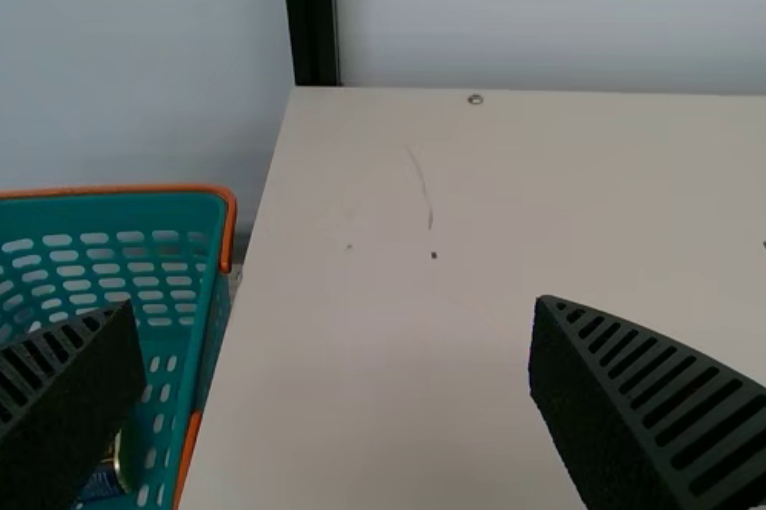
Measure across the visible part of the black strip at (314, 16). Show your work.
Real size ≈ 4.0 cm
Opposite edges: (288, 18), (336, 15)
Size in pixels = √((336 − 288)² + (18 − 15)²) = 48 px
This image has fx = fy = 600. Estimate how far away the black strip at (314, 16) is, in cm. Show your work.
Depth = focal length × real size / size in pixels = 600 × 4.0 / 48 = 50.0 cm
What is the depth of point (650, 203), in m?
0.442
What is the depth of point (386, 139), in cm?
49.6
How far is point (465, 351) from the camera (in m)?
0.356
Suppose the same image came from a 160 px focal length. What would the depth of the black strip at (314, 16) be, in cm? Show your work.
Depth = focal length × real size / size in pixels = 160 × 4.0 / 48 = 13.3 cm
